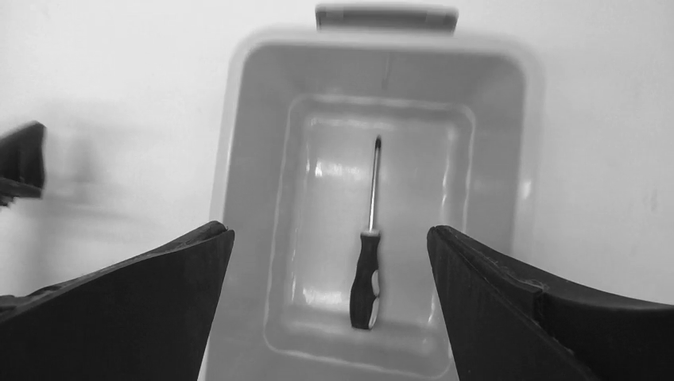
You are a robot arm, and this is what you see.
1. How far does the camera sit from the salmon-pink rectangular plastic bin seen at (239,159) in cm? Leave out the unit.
26.7
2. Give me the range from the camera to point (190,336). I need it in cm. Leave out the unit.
10.9
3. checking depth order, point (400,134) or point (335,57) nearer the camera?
point (335,57)
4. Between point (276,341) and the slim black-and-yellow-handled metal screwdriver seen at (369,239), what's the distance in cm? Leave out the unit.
14.5
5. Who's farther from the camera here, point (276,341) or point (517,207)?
point (276,341)
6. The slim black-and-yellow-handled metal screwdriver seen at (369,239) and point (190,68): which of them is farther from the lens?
point (190,68)
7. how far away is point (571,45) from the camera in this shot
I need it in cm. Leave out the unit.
36.3
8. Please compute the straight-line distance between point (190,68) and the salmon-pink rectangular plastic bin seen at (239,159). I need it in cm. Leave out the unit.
23.0
